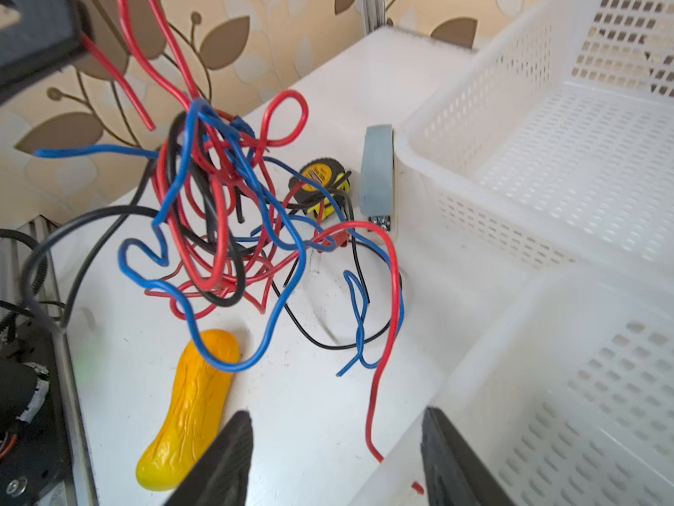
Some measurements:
Query: Find which of point [653, 94] and point [548, 481] lies farther from the camera.
Result: Point [653, 94]
Query: Find which of point [163, 500] and point [124, 419] lies farther from the camera.
Result: Point [124, 419]
Query: In this picture, how far from the camera is point [463, 315]?
Result: 29.3 cm
Query: Estimate the distance between the camera and point [650, 220].
Result: 29.8 cm
Query: Can you tell how far point [668, 8] is from the camera?
Result: 33.5 cm
